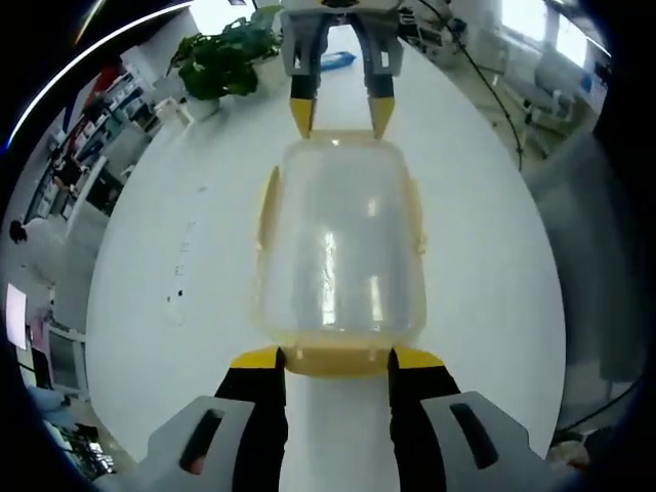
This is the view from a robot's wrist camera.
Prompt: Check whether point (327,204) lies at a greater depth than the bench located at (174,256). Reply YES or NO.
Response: NO

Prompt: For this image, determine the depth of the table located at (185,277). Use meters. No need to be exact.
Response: Around 0.30 m.

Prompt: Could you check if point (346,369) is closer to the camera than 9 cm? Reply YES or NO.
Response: NO

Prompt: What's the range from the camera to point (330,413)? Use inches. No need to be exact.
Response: Close to 8 in.

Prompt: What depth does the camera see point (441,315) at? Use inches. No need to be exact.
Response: I'd estimate 9 in.

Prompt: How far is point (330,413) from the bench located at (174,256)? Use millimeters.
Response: Estimated: 366 mm.

